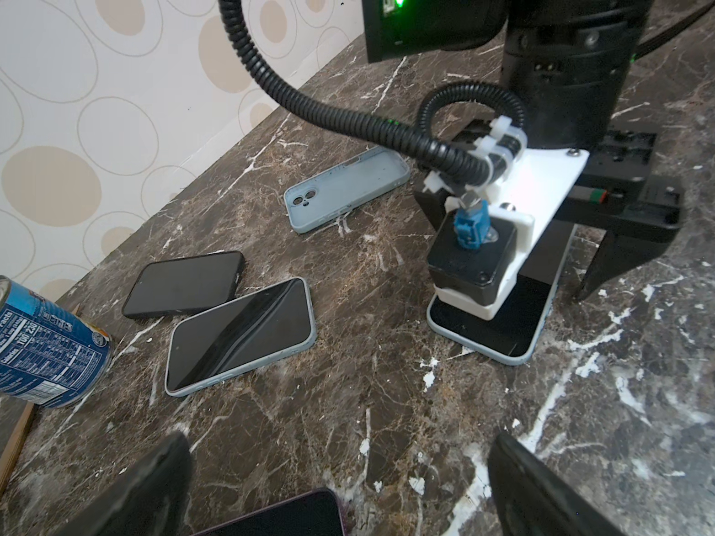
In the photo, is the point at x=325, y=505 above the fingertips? No.
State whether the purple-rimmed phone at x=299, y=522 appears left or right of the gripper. Left.
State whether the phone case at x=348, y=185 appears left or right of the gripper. Right.
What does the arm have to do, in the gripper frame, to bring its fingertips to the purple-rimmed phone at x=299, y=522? Left: 1.0 in; down: 5.2 in; forward: 1.9 in.
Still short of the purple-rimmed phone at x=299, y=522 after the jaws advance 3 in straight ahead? No.
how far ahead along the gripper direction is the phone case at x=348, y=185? 12.6 in.
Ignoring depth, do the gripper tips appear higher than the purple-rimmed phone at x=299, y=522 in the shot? Yes.
